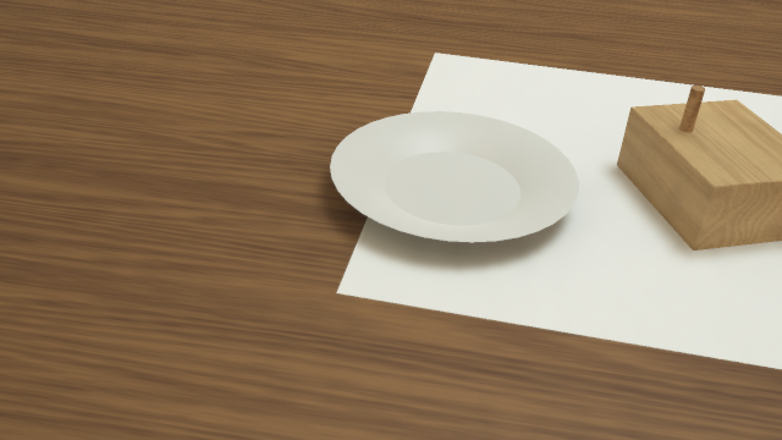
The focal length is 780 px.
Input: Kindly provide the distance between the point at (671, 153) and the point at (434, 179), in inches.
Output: Approximately 5.4 inches
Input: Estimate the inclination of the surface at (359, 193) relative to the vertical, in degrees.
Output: Approximately 71°
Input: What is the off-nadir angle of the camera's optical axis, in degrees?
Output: Approximately 55°
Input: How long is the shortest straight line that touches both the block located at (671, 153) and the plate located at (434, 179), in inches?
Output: Approximately 1.7 inches
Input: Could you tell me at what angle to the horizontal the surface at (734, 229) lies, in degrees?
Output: Approximately 90°
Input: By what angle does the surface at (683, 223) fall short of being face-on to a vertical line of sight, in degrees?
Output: Approximately 90°
